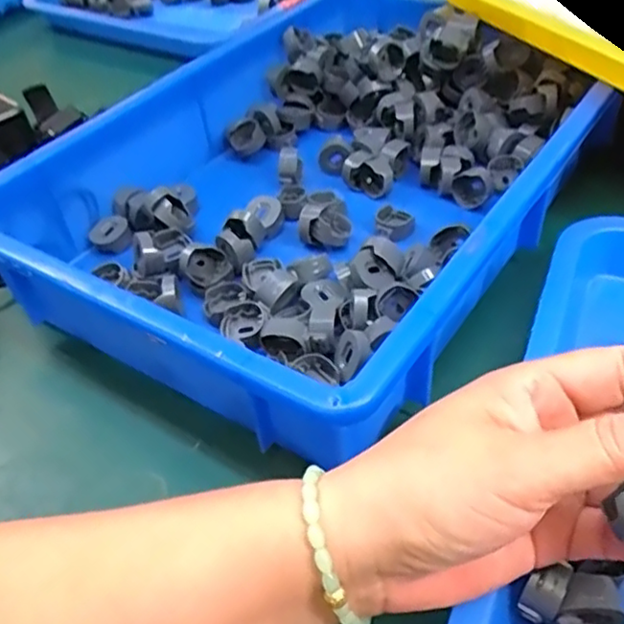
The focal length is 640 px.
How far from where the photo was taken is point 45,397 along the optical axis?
0.374 meters

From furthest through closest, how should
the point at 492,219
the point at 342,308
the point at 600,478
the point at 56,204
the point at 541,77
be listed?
the point at 541,77, the point at 56,204, the point at 342,308, the point at 492,219, the point at 600,478

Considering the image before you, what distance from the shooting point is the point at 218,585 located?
0.664ft

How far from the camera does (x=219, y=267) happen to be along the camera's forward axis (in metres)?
0.421

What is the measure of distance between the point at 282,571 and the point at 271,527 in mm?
15

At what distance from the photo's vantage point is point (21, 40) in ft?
2.635

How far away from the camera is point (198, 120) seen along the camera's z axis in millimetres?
519

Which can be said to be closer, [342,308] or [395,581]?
[395,581]

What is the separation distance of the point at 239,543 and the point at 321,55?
46.2 centimetres

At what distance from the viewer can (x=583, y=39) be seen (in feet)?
1.504

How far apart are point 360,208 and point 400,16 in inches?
10.28

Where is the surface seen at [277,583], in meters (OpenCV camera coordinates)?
(-0.011, 0.090, 0.206)

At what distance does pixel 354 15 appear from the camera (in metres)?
0.622

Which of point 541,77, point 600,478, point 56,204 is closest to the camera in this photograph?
point 600,478

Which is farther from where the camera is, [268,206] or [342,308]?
[268,206]

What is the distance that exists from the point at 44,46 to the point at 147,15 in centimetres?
12.9

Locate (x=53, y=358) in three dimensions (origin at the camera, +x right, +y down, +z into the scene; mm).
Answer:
(-161, 29, 396)

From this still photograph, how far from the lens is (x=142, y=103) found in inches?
18.48

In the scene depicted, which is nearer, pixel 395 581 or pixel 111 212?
pixel 395 581

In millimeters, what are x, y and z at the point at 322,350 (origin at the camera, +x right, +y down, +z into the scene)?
(6, 22, 357)

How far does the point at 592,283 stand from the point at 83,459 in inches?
12.77

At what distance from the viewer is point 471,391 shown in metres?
0.229

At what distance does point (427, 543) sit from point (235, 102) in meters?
0.438
